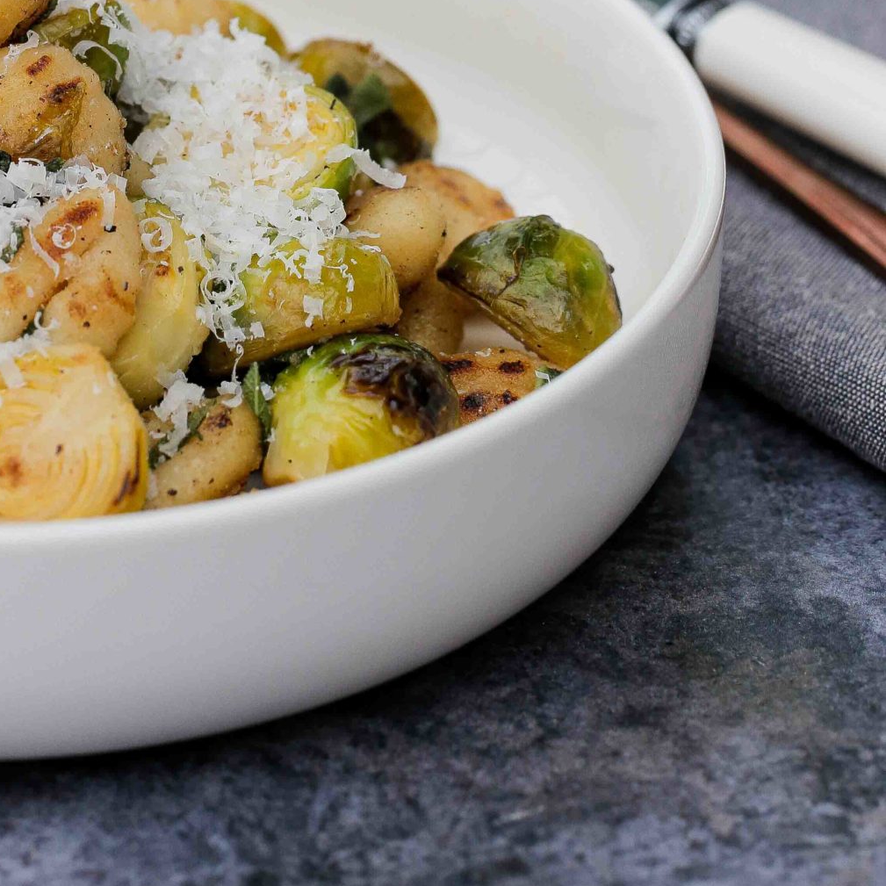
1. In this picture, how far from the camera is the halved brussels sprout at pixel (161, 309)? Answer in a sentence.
The image puts the halved brussels sprout at pixel (161, 309) at a depth of 53.3 centimetres.
